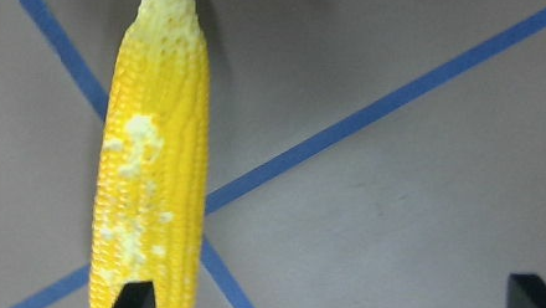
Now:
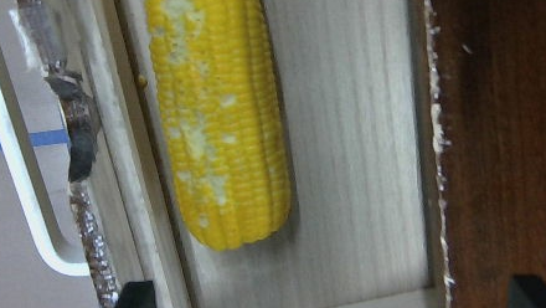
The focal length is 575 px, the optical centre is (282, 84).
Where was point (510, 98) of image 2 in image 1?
out of view
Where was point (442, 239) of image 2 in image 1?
out of view
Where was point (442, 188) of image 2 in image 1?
out of view
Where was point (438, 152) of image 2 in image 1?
out of view
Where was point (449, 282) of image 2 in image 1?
out of view
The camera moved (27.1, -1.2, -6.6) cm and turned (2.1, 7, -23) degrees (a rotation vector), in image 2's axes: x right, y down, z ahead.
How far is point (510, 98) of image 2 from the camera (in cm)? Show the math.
Match in image 1: out of view, so can't triangulate
Depth ≈ 19.8 cm
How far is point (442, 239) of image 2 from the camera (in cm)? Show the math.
Match in image 1: out of view, so can't triangulate
Depth ≈ 21.0 cm
